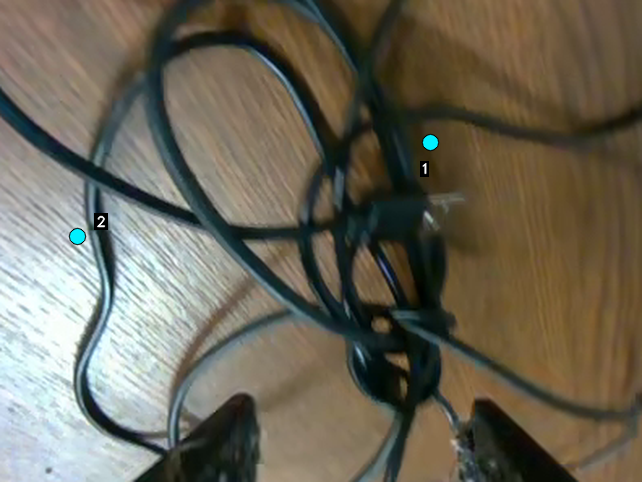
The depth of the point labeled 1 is 15 centimetres.
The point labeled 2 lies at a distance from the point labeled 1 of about 10 centimetres.
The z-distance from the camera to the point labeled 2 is 14 centimetres.
